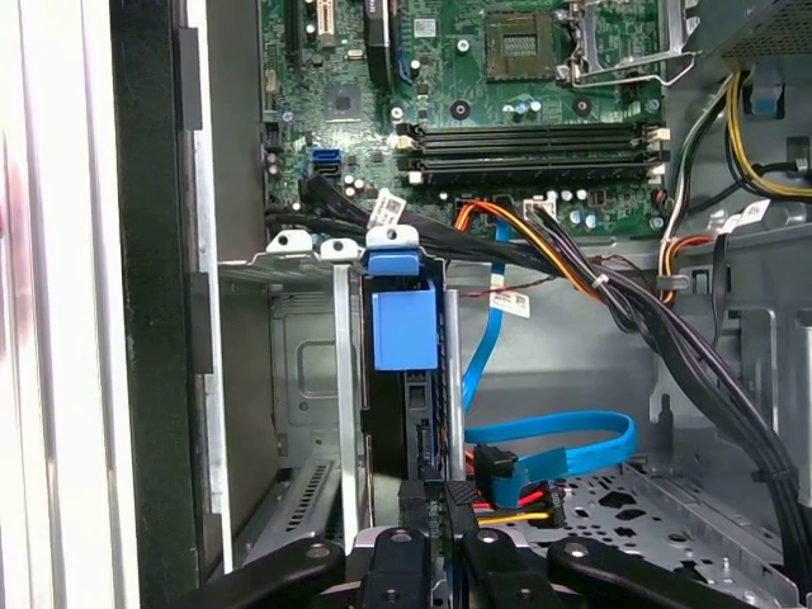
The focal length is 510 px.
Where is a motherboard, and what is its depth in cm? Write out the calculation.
Pixel: (438, 102)
Edge pixels: (264, 118), (661, 118)
Apparent span = 661 - 264 = 397 px
Real span: about 24.4 cm
Depth = focal length * real span / apparent span = 510 * 24.4 / 397 = 31.3 cm
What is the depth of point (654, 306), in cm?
24.1
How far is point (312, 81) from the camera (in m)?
0.307
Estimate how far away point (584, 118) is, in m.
0.310
